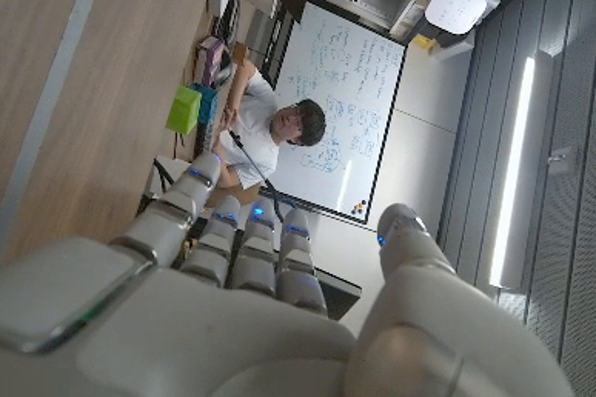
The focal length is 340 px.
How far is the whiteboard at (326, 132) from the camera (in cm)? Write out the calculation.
Physical size ≈ 117.2 cm
Edges: (310, 204), (351, 22)
Size in pixels = √((351 - 310)² + (204 - 22)²) = 187 px
Distance = focal length × physical size / size in pixels = 340 × 117.2 / 187 = 213.1 cm
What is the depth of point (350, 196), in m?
2.16
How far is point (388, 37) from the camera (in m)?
2.36
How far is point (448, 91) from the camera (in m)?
2.74
